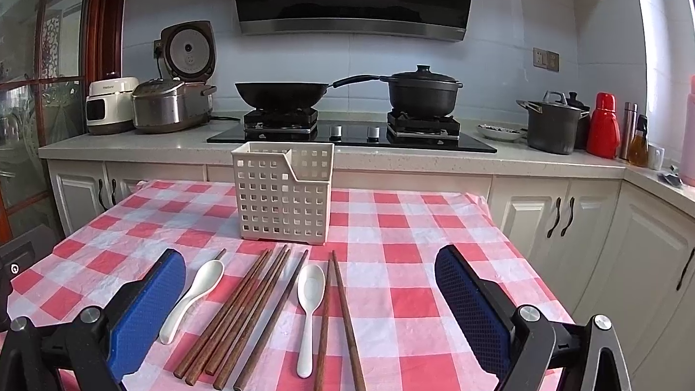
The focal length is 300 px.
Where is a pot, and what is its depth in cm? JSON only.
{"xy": [553, 123], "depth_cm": 70.5}
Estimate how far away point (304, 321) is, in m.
0.303
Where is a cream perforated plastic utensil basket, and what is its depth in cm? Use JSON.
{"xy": [283, 182], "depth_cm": 44.1}
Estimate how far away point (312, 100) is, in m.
0.935
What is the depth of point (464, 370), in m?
0.215
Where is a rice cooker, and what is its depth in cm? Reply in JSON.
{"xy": [108, 105], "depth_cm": 96.7}
